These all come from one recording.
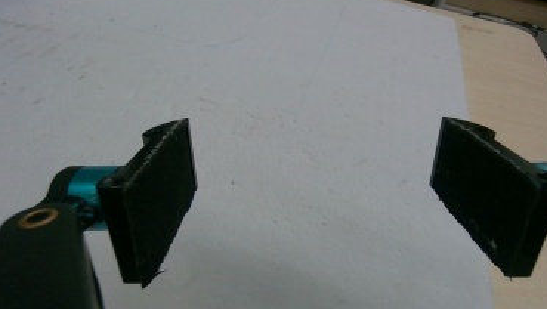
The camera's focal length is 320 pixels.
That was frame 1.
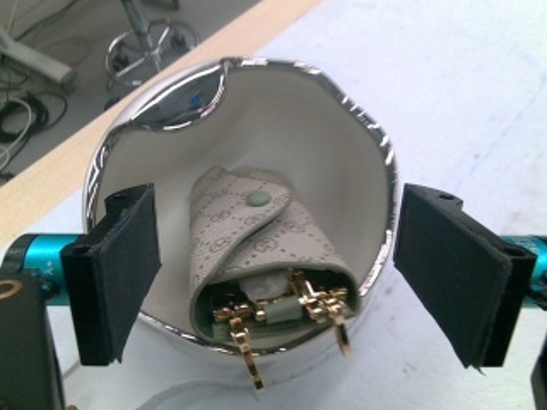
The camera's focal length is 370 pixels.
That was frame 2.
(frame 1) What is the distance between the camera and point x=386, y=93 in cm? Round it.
Estimated at 24 cm.
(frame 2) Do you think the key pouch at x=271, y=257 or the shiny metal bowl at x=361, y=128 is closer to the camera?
It's the key pouch.
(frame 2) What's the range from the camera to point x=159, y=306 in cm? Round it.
It's 14 cm away.
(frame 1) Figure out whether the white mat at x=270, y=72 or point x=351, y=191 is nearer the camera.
Should be point x=351, y=191.
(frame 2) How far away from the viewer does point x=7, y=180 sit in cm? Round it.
110 cm.
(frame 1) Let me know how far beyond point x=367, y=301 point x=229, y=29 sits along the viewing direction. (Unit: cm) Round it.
My estimate is 16 cm.
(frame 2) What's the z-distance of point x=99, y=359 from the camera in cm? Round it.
Point x=99, y=359 sits about 7 cm away.
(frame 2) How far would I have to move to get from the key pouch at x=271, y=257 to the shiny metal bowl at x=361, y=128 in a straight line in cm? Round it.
It comes to 7 cm.
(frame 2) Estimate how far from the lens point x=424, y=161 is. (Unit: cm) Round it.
I'd say 26 cm.
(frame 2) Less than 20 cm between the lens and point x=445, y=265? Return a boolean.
true
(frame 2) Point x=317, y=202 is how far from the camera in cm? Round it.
That's 20 cm.
